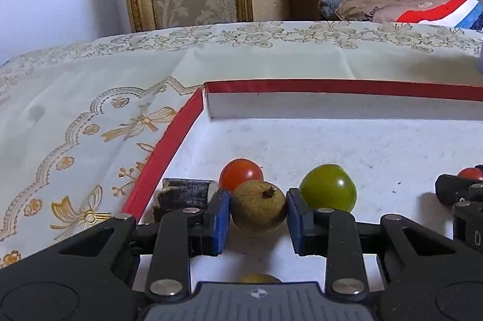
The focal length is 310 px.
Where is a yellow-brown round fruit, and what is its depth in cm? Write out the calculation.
Location: (257, 202)
Edges: (258, 180), (258, 233)
Apparent size = 233 - 180 = 53 px
True size: about 2.5 cm
Depth = focal length * true size / apparent size = 310 * 2.5 / 53 = 14.6 cm
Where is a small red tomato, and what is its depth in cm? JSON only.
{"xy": [471, 172], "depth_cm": 15.6}
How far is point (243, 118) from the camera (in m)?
0.263
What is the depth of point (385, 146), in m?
0.222
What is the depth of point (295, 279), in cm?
14.1
